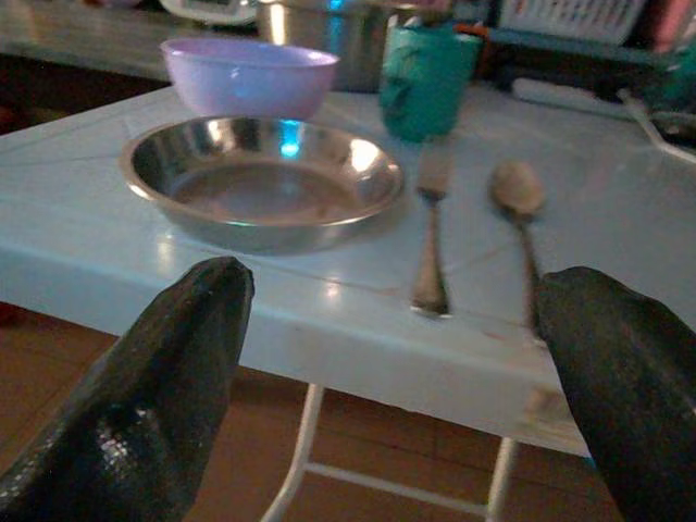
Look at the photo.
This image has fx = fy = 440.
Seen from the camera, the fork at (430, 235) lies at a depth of 253 millimetres.
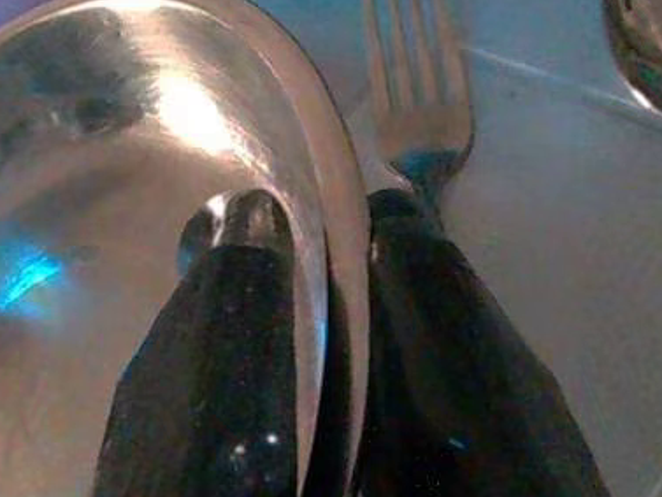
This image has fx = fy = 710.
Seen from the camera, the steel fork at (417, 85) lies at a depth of 173 millimetres.
